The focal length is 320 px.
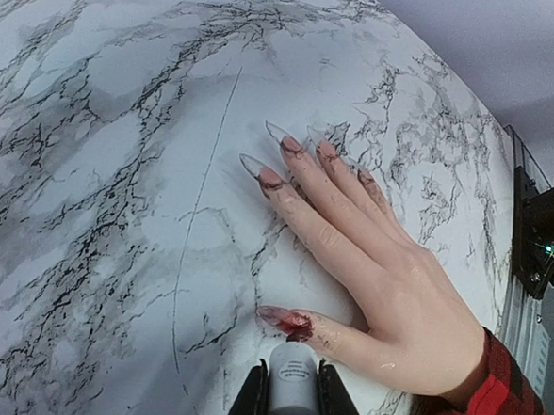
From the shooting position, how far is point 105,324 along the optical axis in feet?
0.372

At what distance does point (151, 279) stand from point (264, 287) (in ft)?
0.175

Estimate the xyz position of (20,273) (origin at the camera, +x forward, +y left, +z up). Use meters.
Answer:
(0.104, 0.111, -0.027)

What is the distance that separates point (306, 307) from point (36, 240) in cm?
13.3

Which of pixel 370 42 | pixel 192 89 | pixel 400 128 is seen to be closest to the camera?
pixel 192 89

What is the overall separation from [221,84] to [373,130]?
121 millimetres

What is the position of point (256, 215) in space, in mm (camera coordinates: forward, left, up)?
(164, 10, -4)

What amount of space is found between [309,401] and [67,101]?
179 mm

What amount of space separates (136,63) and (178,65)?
27 millimetres

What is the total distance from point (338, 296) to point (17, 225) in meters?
0.164

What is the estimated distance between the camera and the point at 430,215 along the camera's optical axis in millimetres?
224

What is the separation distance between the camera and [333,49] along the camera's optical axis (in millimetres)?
264

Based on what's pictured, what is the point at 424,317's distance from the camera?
0.141 metres

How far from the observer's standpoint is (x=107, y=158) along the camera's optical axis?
14.2 cm

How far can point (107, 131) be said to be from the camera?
0.147 meters

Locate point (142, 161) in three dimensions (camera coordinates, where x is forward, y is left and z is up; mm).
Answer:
(149, 67, 23)

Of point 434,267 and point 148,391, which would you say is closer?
point 148,391

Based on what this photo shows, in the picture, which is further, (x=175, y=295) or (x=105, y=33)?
(x=105, y=33)

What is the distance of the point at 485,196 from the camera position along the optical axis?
28.1cm

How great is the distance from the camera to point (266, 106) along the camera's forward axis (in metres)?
0.198

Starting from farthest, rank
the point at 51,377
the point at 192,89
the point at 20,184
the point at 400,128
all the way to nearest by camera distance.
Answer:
the point at 400,128, the point at 192,89, the point at 20,184, the point at 51,377

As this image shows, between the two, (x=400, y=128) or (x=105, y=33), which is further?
(x=400, y=128)

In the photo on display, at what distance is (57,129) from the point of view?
13.5 centimetres
